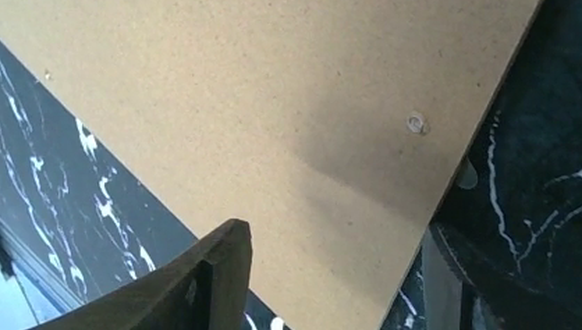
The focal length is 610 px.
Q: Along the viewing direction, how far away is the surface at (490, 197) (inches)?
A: 5.0 in
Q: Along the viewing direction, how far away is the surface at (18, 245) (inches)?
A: 22.4 in
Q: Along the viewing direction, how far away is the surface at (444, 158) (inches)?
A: 5.1 in
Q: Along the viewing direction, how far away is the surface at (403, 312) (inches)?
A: 6.9 in
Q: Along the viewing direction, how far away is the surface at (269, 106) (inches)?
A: 6.7 in
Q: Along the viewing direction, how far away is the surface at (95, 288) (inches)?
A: 17.3 in
